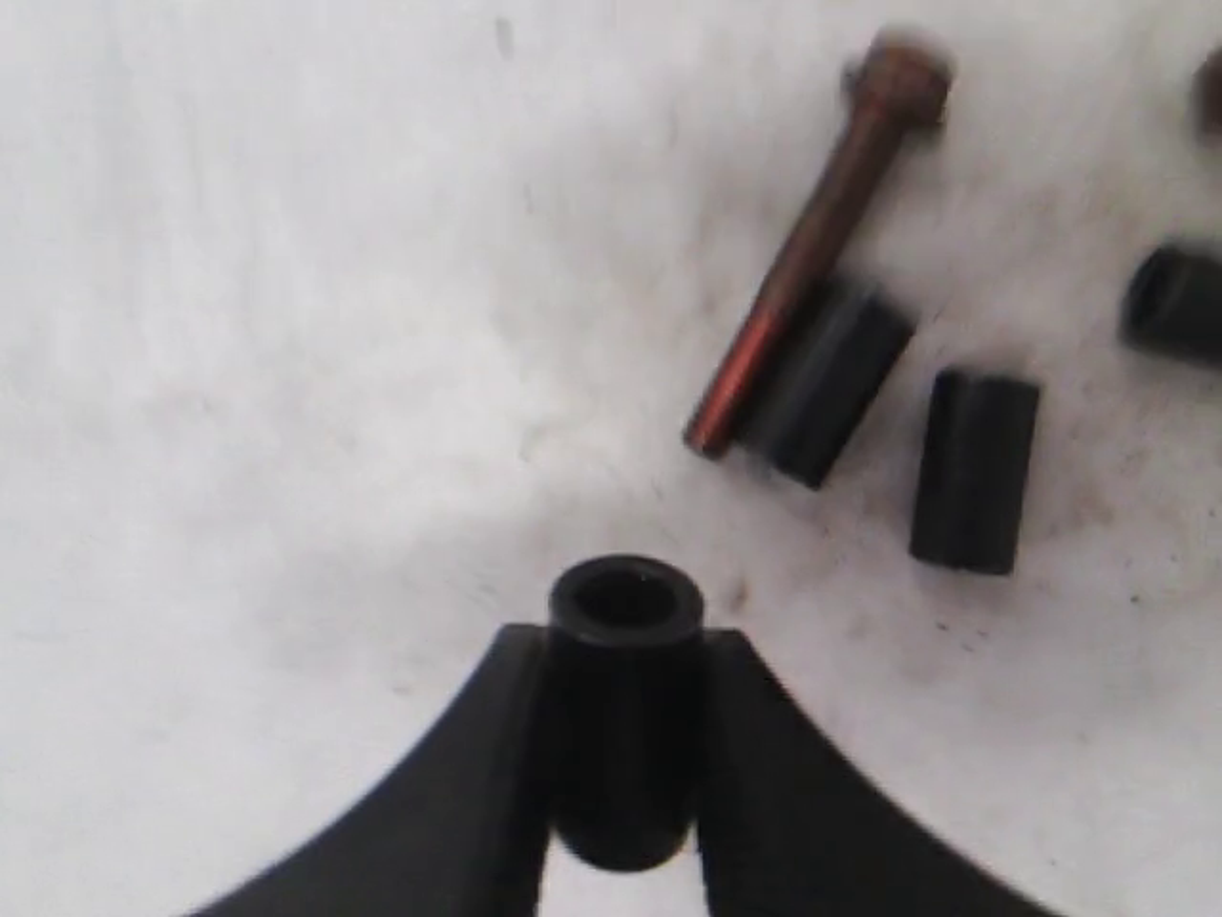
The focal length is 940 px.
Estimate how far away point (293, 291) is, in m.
0.20
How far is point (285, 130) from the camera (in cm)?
20.2
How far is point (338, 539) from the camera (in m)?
0.20
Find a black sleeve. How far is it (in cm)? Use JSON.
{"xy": [625, 751], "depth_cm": 10.6}
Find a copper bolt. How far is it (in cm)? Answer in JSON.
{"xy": [814, 247], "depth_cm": 18.2}
